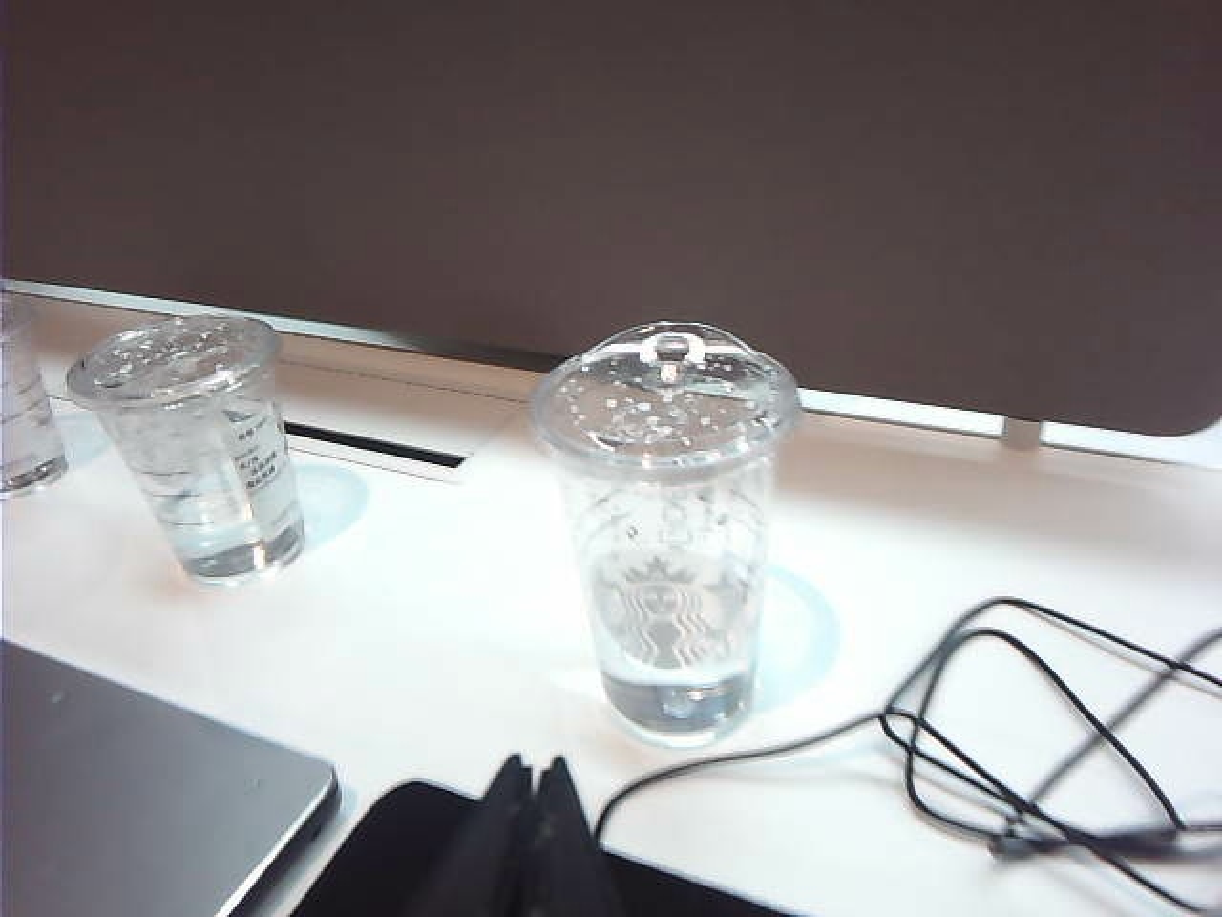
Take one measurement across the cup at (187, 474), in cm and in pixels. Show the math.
True size ≈ 13.9 cm
Edge pixels: (166, 319), (202, 582)
Apparent size = √((202 - 166)² + (582 - 319)²) = 265 px
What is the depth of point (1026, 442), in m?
0.526
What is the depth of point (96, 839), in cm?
31.2
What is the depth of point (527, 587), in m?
0.447
